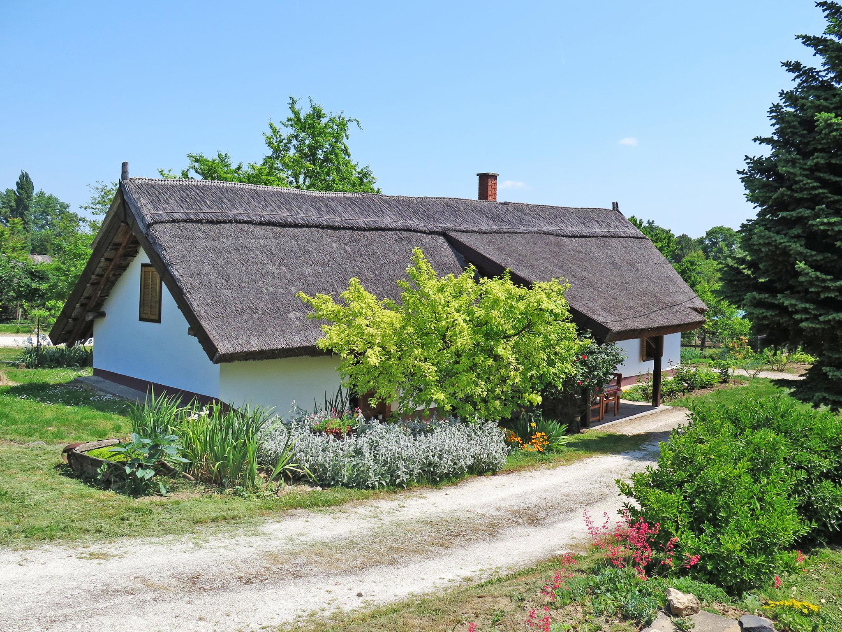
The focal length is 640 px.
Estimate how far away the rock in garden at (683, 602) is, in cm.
532.8
